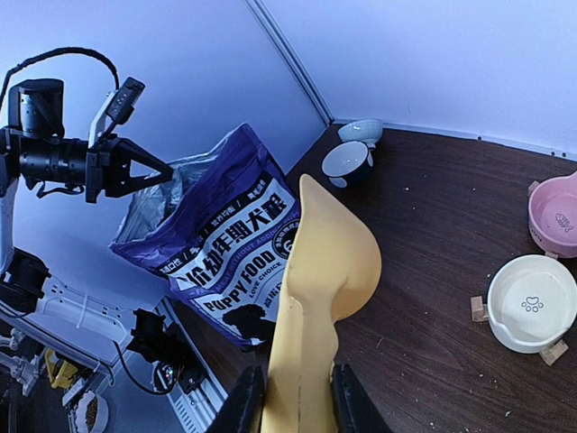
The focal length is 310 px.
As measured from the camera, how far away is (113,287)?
2.199ft

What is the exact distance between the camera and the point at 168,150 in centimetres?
67.4

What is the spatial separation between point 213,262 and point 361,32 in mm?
574

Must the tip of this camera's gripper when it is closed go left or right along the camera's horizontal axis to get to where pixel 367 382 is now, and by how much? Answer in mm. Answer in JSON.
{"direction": "right", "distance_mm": 106}

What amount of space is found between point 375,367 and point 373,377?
0.02 metres

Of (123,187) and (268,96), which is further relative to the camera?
(268,96)

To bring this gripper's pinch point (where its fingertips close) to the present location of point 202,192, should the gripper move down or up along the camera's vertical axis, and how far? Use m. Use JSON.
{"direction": "up", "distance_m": 0.078}

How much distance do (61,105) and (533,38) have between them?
685 millimetres

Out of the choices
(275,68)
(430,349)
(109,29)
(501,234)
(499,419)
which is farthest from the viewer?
(275,68)

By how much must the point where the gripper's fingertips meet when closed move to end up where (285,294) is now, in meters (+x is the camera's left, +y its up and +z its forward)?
(0.005, 0.024, 0.024)

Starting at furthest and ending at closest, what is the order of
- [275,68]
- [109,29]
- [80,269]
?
[275,68] → [80,269] → [109,29]

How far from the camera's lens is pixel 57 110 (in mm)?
265

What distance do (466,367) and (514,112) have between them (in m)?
0.48

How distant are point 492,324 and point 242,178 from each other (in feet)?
1.17

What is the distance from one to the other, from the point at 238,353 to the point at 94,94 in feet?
2.04

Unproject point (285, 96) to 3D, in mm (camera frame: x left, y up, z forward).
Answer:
(22, 334, 830)

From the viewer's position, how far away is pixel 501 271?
337mm

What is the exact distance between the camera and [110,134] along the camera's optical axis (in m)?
0.34

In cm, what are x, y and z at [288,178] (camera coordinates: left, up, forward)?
(1.1, 9.9, 83.8)

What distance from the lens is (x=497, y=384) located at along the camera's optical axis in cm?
29.0

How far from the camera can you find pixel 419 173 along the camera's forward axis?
0.59 meters

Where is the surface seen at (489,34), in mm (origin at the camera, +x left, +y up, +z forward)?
(-342, 311, 391)

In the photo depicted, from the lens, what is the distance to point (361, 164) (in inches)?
23.98

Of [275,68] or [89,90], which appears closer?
[89,90]

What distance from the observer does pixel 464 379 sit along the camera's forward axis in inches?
12.62

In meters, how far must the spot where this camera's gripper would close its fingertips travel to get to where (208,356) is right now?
0.56

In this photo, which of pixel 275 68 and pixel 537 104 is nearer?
pixel 537 104
